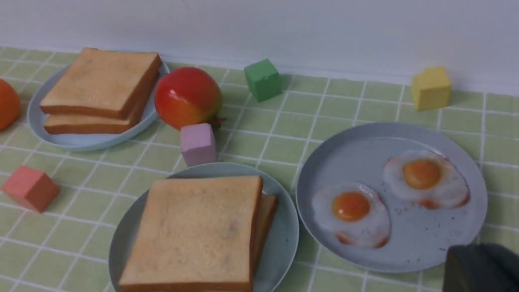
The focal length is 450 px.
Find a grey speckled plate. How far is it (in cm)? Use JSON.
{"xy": [348, 159], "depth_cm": 51.0}
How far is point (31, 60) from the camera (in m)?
0.715
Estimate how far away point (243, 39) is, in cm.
61.4
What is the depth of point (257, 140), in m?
0.551
